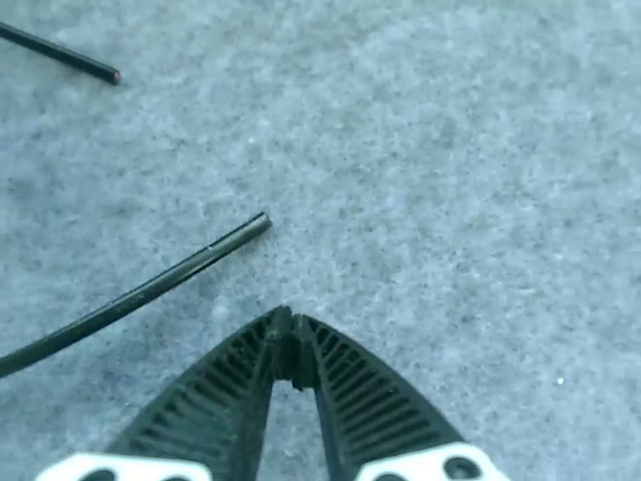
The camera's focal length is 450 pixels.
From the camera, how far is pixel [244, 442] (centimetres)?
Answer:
8.5 cm
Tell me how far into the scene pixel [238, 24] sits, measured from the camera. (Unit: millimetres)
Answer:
145 mm
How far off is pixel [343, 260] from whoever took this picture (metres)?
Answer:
0.136 m
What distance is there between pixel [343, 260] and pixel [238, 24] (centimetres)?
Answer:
8.2 cm
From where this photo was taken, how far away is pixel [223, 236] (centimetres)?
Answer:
13.8 cm
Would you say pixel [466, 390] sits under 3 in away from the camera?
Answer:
no
